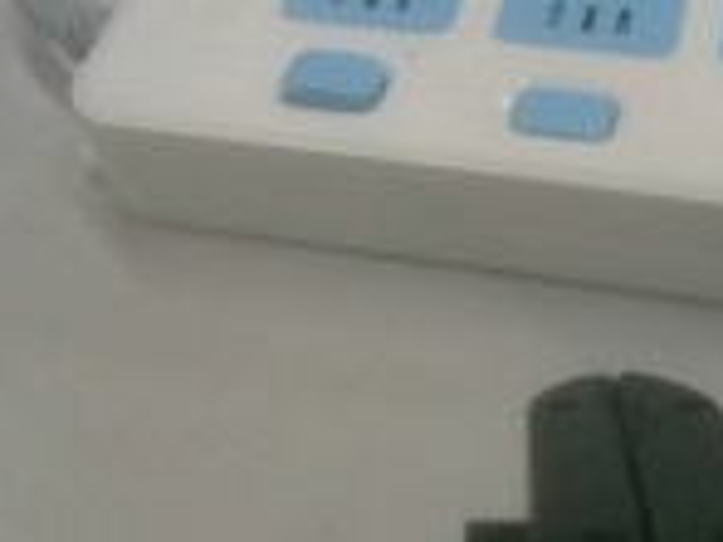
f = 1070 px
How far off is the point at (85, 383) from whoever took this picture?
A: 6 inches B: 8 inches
B: 8 inches

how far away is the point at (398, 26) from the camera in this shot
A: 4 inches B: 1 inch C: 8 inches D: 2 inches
C: 8 inches

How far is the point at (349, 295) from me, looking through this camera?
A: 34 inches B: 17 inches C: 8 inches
C: 8 inches

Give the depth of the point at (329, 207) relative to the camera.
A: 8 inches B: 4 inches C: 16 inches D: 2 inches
A: 8 inches

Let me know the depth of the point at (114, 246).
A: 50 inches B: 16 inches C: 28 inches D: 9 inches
D: 9 inches

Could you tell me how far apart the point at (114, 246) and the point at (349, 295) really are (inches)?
2 inches.

